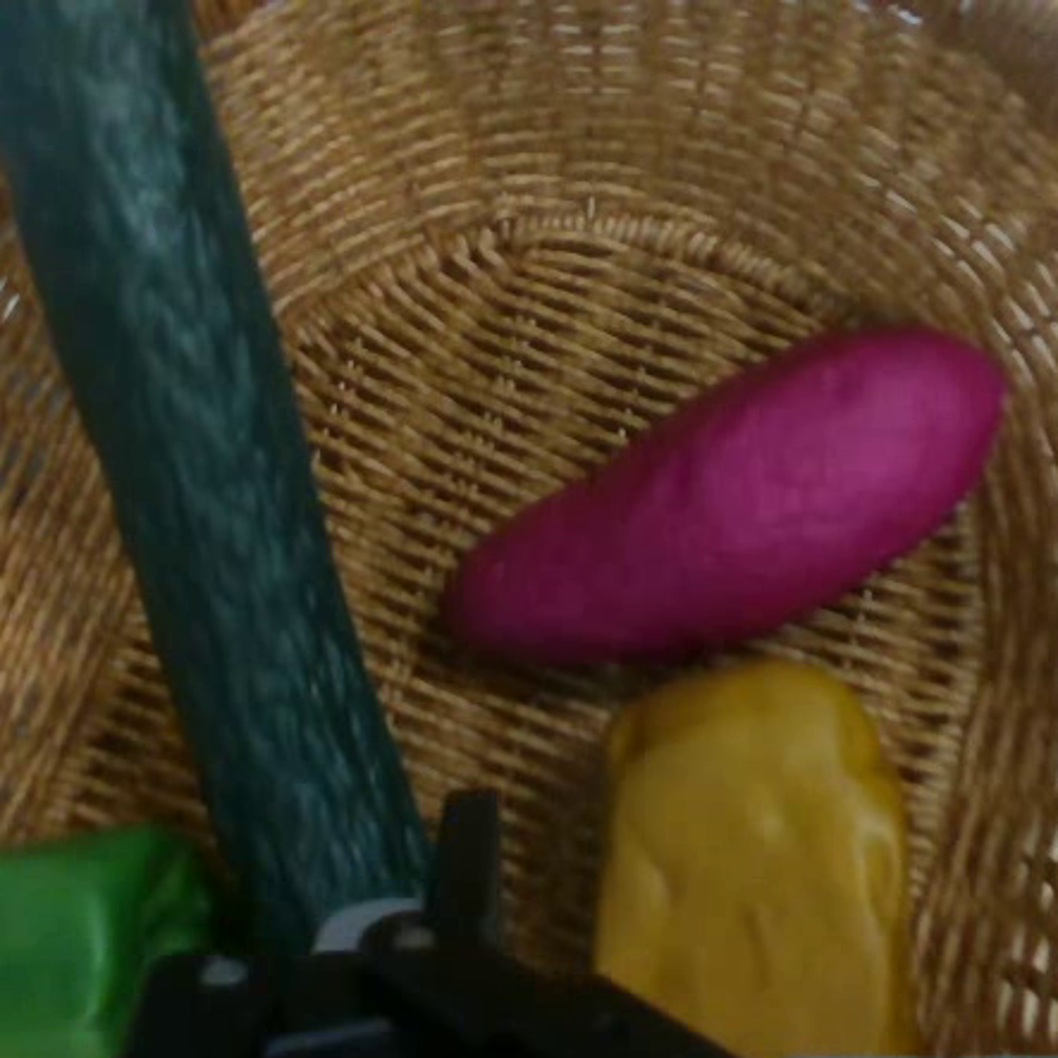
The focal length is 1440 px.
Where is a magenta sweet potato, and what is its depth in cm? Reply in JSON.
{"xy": [739, 505], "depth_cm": 26.1}
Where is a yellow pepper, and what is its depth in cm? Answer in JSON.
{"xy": [763, 837], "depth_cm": 23.8}
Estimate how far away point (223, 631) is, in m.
0.237
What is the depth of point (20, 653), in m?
0.296
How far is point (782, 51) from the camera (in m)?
0.293
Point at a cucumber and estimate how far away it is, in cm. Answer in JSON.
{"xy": [192, 481], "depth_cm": 23.3}
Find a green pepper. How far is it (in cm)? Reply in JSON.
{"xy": [1, 977], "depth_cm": 23.6}
